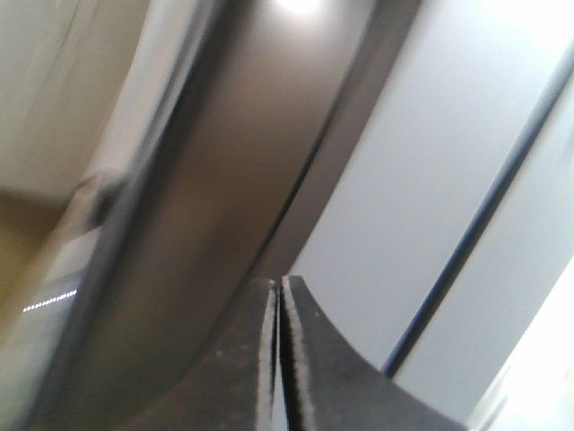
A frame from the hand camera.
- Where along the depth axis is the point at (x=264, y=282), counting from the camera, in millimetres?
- 119 mm
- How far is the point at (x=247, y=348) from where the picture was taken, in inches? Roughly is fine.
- 3 in
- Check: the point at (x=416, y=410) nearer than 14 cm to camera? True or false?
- true
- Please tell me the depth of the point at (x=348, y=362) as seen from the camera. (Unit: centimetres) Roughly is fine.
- 8 cm
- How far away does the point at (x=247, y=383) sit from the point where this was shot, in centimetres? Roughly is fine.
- 7 cm
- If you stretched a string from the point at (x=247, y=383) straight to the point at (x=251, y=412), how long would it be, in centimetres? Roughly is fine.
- 1 cm
